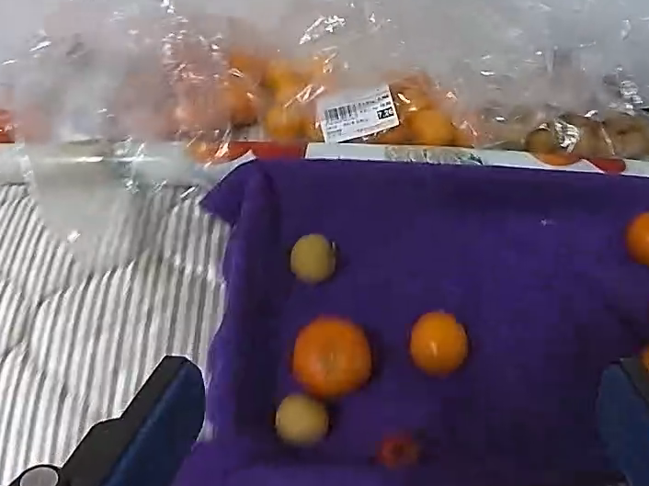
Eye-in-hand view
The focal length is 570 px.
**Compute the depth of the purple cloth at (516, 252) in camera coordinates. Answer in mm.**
Maybe 376 millimetres.

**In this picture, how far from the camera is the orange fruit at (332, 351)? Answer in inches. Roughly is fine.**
It's 11 inches away.

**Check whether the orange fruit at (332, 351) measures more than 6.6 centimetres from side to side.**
No.

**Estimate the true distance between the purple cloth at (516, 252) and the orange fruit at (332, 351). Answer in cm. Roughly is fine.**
About 16 centimetres, straight-line.

